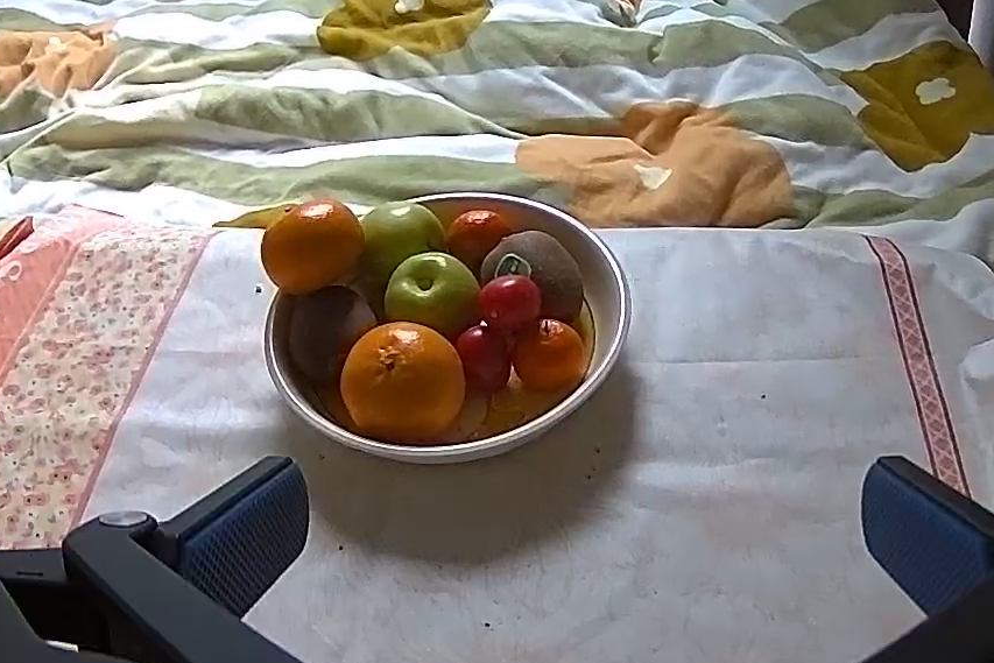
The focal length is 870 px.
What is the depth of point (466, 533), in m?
0.400
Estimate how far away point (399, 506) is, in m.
0.411
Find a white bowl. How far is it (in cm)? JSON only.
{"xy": [607, 293], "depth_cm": 48.6}
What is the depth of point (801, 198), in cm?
85.4
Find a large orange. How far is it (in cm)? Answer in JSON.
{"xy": [400, 381], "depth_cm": 40.4}
